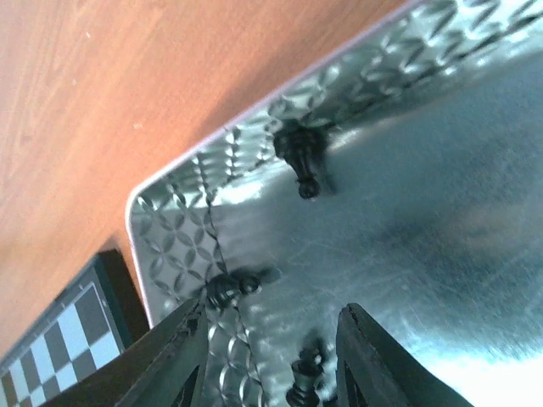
<question>Is the chessboard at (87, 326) right of the gripper or left of it?</question>
<answer>left</answer>
<question>What horizontal-and-vertical displacement aligns the gripper with the metal tray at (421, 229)?</question>
<answer>right: 4.9 centimeters; up: 1.3 centimeters</answer>
<question>Tell me the along-axis distance from the gripper's tips to the metal tray.</question>
<answer>2.5 centimeters</answer>
